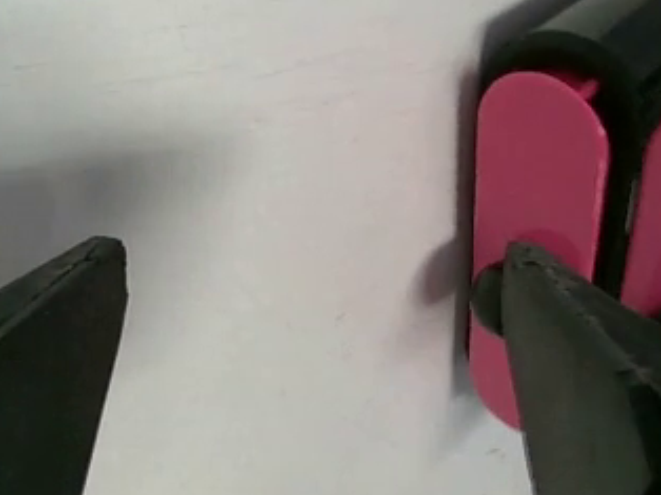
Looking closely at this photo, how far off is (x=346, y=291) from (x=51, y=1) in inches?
6.09

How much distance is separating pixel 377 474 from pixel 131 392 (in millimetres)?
172

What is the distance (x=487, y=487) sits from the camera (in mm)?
494

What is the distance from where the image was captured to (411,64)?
0.26m

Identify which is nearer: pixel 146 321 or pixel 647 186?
pixel 146 321

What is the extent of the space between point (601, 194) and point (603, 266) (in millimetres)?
35

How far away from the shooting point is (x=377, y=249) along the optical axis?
0.953ft

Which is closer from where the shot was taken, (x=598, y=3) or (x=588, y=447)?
(x=588, y=447)

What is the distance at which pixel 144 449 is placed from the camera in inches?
9.26

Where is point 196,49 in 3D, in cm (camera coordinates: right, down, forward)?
(-3.1, -4.6, 19.0)

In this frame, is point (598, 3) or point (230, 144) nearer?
point (230, 144)

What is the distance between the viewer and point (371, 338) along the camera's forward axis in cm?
31.1

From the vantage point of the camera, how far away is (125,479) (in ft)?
0.77

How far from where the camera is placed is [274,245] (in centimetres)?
24.3

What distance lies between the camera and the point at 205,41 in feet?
0.62

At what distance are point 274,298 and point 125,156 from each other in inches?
3.20

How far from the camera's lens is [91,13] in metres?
0.16

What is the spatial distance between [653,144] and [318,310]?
0.405 feet

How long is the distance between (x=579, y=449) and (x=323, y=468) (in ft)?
0.75

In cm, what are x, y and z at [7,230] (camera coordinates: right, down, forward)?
(-6.6, -0.4, 17.1)

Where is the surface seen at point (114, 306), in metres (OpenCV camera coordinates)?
(-0.038, 0.010, 0.149)

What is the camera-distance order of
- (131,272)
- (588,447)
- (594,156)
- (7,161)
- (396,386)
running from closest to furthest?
(588,447), (7,161), (131,272), (594,156), (396,386)

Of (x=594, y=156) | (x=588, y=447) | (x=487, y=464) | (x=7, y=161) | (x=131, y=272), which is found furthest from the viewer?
(x=487, y=464)
